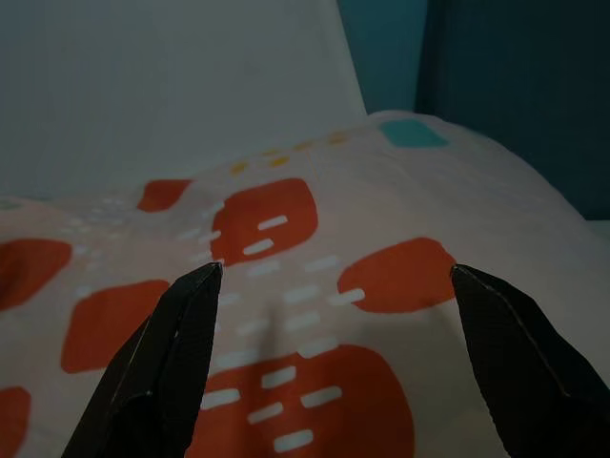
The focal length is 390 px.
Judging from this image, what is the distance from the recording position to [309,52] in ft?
1.186

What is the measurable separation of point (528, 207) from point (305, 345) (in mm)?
166

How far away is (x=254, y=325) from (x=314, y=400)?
46mm

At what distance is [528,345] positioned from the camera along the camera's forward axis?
75mm

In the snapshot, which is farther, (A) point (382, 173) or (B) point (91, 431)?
(A) point (382, 173)

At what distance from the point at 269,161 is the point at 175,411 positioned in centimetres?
23.1

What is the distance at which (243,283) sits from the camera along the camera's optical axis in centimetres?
20.5

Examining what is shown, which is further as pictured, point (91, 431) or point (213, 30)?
point (213, 30)

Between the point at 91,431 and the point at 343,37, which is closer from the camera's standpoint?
the point at 91,431

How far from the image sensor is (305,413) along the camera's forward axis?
156 millimetres

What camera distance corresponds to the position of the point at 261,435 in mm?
152

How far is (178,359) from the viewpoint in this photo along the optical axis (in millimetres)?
75

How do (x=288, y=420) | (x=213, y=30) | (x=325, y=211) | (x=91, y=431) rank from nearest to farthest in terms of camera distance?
1. (x=91, y=431)
2. (x=288, y=420)
3. (x=325, y=211)
4. (x=213, y=30)

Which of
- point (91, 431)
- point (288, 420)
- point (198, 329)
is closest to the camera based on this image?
point (91, 431)

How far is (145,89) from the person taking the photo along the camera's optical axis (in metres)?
0.353

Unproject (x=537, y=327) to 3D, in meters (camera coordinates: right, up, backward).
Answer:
(0.047, -0.021, -0.078)

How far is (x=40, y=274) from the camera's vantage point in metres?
0.239

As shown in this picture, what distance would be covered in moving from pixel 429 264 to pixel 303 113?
0.229 m

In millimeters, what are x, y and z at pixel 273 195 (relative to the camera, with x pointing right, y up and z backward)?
(-21, 18, -249)

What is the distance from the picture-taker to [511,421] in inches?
3.12

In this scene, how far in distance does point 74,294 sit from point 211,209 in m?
0.095

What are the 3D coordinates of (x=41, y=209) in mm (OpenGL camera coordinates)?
(-211, 11, -306)

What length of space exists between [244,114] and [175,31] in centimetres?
9.3
